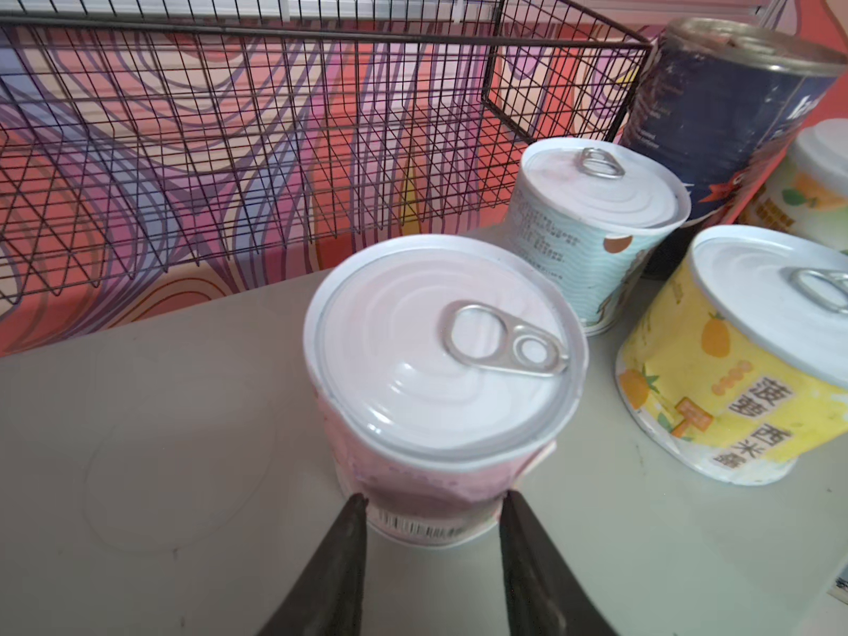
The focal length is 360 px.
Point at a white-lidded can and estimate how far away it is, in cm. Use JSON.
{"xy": [597, 202], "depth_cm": 15.2}
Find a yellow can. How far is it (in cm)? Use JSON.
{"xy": [777, 345], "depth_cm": 10.3}
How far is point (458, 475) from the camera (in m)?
0.075
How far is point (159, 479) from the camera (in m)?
0.122
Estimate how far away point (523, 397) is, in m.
0.083
